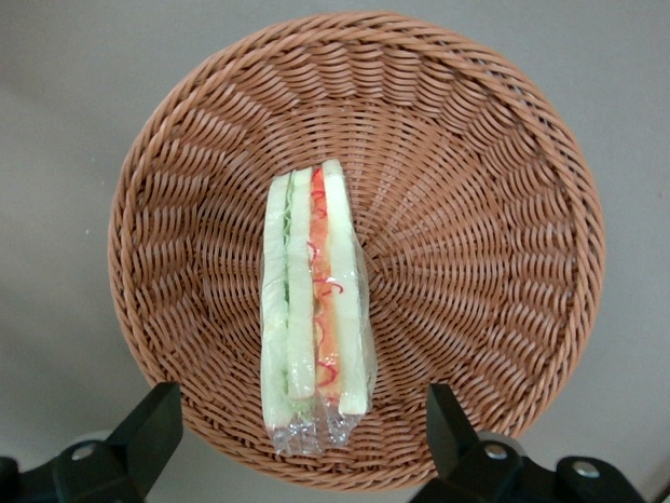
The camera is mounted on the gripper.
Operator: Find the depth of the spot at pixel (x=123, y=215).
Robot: 246 mm
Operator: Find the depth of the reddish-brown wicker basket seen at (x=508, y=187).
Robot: 267 mm
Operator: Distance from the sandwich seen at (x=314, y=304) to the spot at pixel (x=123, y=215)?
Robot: 129 mm
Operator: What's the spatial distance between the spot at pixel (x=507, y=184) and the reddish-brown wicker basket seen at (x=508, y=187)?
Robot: 2 mm
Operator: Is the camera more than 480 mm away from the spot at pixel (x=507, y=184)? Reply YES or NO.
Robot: NO
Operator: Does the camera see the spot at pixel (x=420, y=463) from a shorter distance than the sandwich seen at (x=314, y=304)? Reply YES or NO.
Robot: NO
